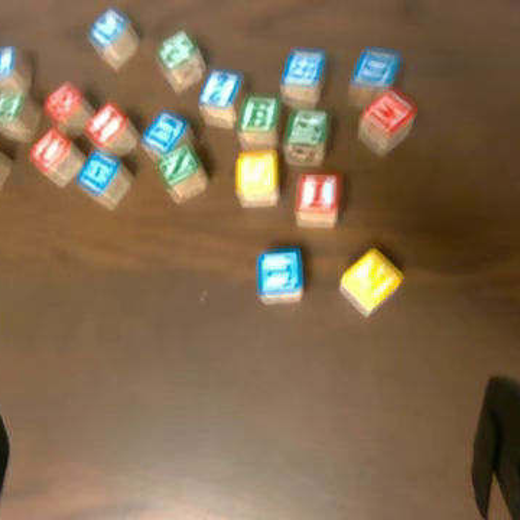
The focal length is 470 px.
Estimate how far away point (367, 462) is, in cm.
32.0
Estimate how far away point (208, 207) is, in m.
0.401
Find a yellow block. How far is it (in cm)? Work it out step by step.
Location: (256, 163)
Endpoints: (257, 150), (257, 197)
Size in the image = 197 - 150 = 47 px
Real size ≈ 3.7 cm
Depth = focal length · real size / size in the image = 470 · 3.7 / 47 = 37.0 cm
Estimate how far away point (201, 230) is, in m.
0.396
